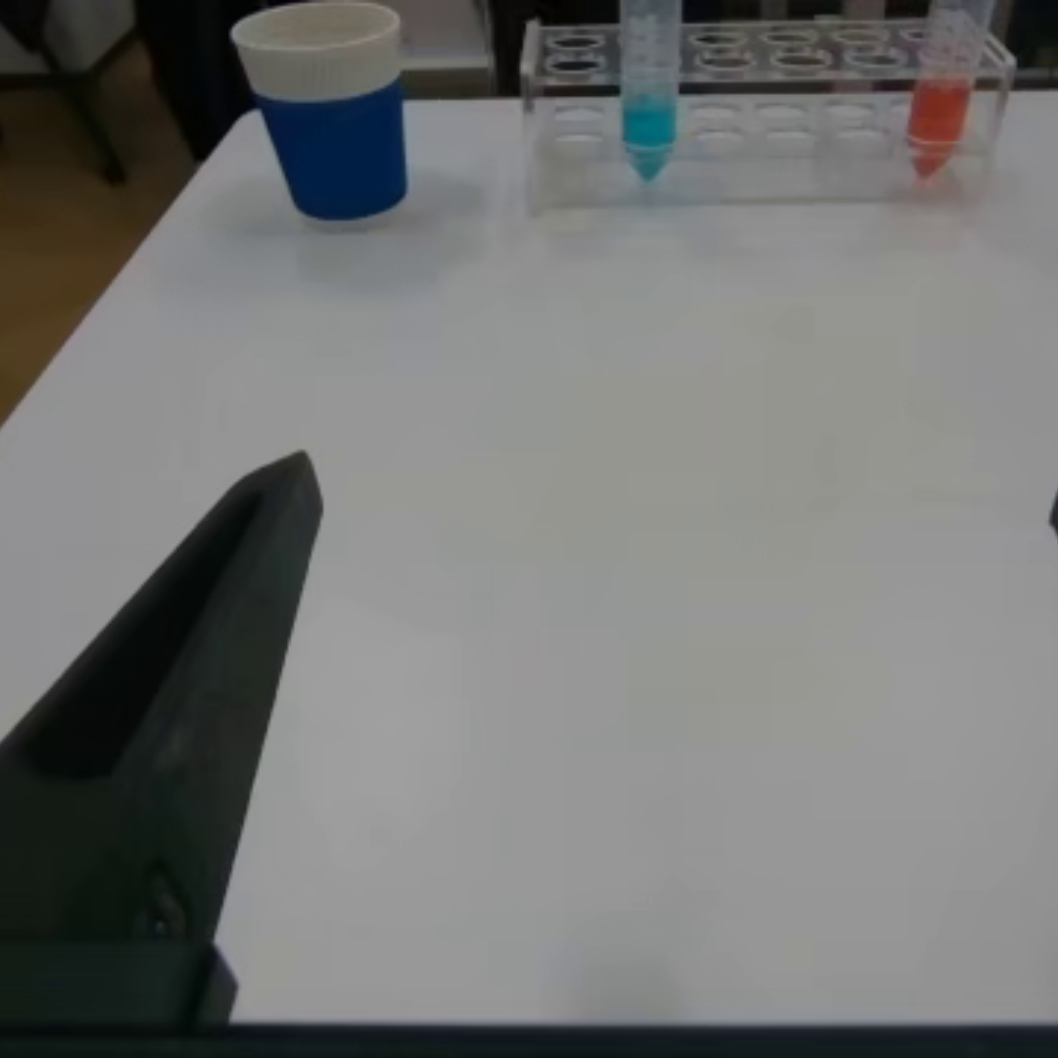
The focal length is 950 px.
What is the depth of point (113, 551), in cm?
31.9
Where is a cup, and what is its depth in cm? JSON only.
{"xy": [318, 48], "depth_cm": 41.2}
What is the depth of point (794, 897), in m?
0.23
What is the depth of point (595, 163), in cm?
52.2
